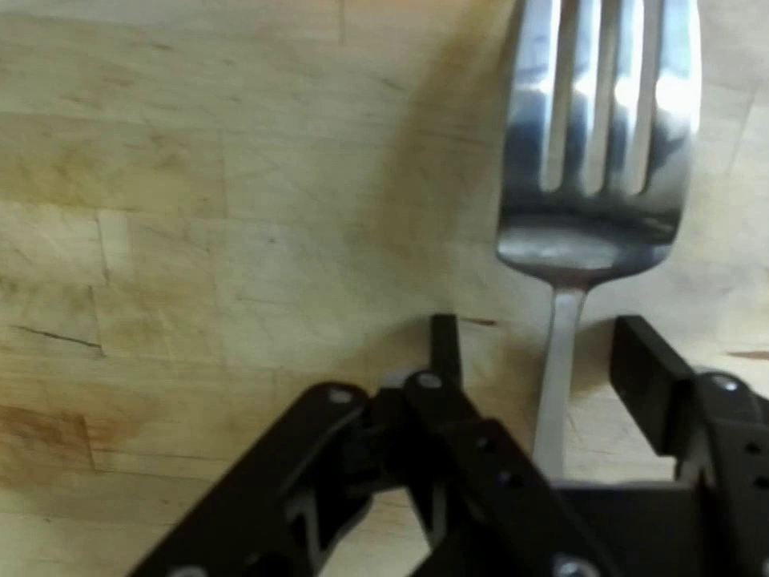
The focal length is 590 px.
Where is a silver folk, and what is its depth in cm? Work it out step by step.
Position in the image: (586, 233)
Opposite edges: (497, 230), (674, 242)
Span in pixels = √((674 − 497)² + (242 − 230)²) = 177 px
Real span ≈ 4.0 cm
Depth = focal length × real span ÷ span in pixels = 590 × 4.0 ÷ 177 = 13.3 cm
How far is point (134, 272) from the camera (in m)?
0.165
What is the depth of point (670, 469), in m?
0.186
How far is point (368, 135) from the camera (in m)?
0.146
